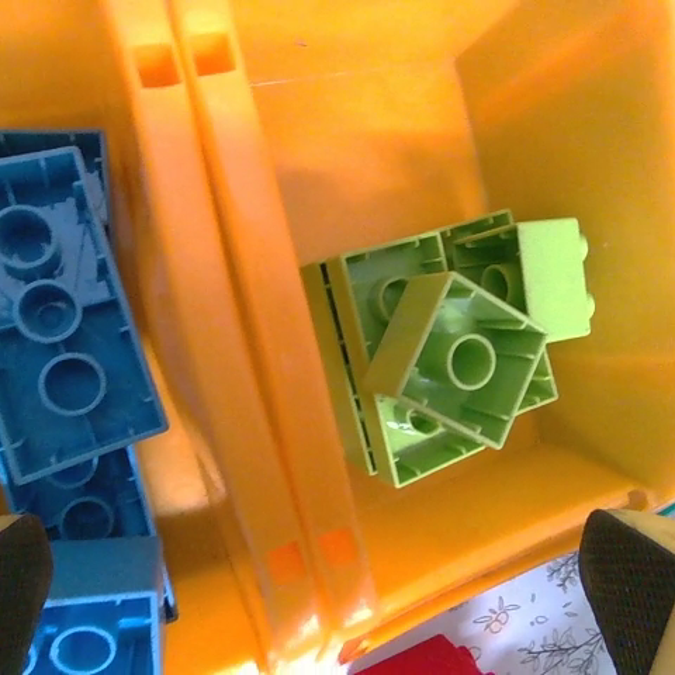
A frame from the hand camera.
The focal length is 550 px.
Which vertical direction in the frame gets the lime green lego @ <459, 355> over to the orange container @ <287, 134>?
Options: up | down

up

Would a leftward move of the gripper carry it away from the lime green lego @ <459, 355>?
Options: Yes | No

Yes

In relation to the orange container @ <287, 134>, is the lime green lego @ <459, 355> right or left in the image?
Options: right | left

right

